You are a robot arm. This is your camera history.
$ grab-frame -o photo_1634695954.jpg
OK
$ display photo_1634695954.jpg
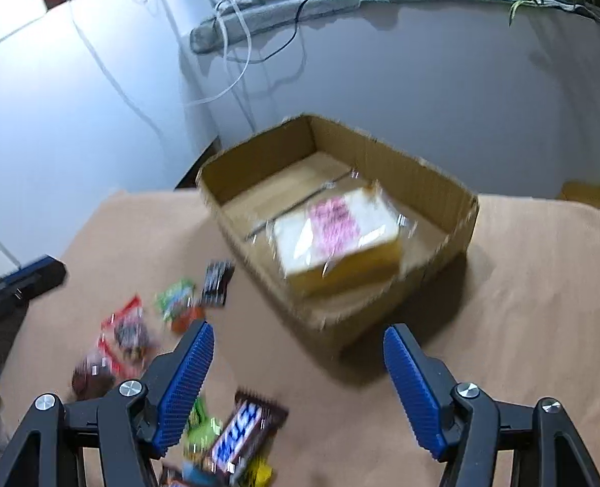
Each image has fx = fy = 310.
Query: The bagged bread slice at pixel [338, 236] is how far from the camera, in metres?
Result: about 0.252 m
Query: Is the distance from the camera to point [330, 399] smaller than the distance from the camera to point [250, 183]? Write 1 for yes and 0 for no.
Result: 1
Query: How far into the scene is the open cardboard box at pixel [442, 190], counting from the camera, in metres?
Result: about 0.252 m
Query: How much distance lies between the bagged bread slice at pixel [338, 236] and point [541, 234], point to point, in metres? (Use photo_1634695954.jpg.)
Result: about 0.214 m
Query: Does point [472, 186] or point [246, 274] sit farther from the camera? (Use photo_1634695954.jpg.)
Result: point [472, 186]
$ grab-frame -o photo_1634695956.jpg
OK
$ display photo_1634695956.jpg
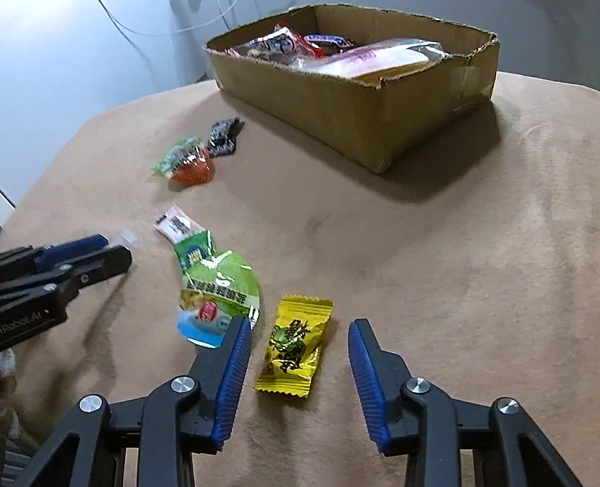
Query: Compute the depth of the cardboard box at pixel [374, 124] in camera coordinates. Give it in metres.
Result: about 0.159 m
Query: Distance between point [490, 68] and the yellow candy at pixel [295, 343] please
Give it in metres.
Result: about 0.243 m
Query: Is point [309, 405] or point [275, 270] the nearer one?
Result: point [309, 405]
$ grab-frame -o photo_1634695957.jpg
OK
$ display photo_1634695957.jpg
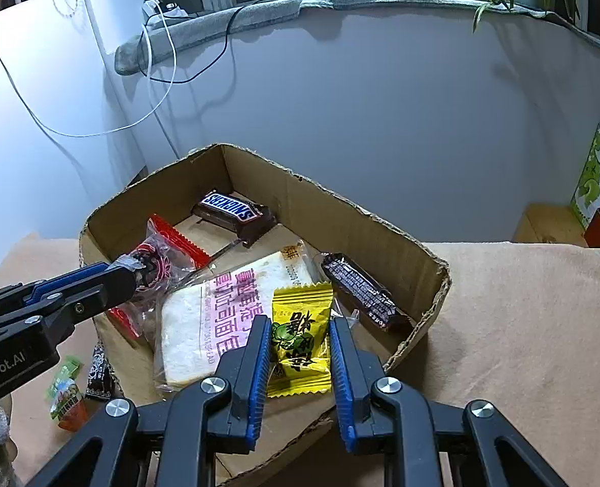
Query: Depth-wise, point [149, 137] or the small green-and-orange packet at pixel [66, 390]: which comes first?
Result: the small green-and-orange packet at pixel [66, 390]
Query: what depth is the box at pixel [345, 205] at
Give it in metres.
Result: about 0.203 m
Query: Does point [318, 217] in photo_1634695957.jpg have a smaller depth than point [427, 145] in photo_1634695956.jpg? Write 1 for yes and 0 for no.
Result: 0
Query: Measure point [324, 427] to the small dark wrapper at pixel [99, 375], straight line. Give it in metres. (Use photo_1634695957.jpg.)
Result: about 0.181 m
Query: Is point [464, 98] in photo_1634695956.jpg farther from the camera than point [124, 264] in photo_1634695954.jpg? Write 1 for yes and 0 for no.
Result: 0
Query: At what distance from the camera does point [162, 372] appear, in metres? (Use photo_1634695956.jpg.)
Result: about 0.139 m
